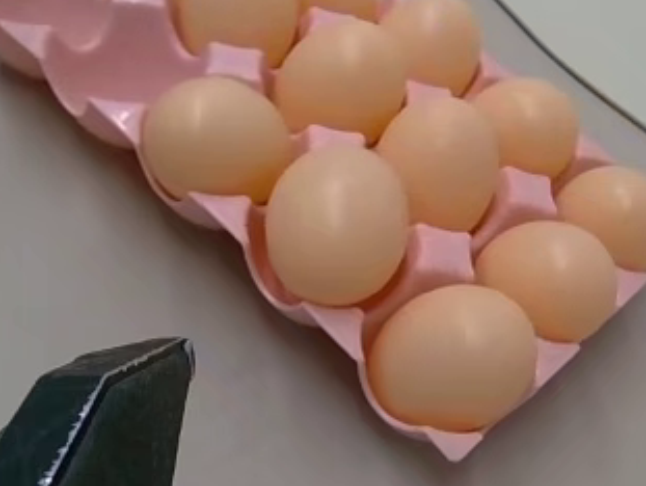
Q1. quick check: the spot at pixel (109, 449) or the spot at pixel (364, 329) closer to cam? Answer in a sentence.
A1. The spot at pixel (109, 449) sits closer.

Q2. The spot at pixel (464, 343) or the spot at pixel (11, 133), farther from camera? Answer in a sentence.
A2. The spot at pixel (11, 133) sits farther back.

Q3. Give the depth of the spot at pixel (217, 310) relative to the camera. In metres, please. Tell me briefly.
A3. Depth: 0.249 metres.

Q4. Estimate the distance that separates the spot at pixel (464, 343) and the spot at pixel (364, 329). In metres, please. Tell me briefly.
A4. 0.029 metres

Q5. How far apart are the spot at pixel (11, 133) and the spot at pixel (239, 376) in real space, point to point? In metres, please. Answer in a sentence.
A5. That's roughly 0.116 metres.

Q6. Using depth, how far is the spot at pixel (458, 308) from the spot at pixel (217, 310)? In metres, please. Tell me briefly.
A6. Looks like 0.076 metres.

